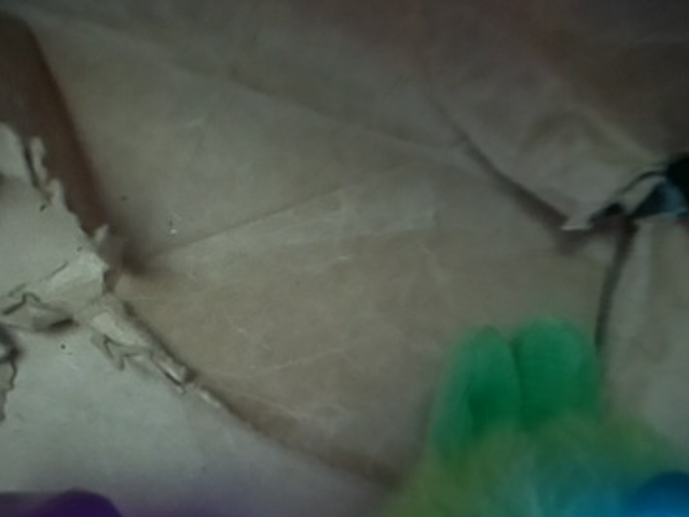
(1) Depth-wise, how much farther is the point at [469, 149] than the point at [205, 427]? In cm, please. Digits only.
Solution: 2.2
(2) How far from the camera would you say the point at [406, 342] is? In cm, please. Digits only.
Solution: 9.9
(3) What depth would a depth sensor at the camera report for the point at [321, 224]? In cm, please. Digits only.
Solution: 10.6
(4) How far from the camera would you say the point at [222, 141] is? In cm, please. Digits only.
Solution: 11.0
(5) How far into the scene is the point at [404, 58], counting from the camera? In cm, please. Digits only.
Solution: 11.1
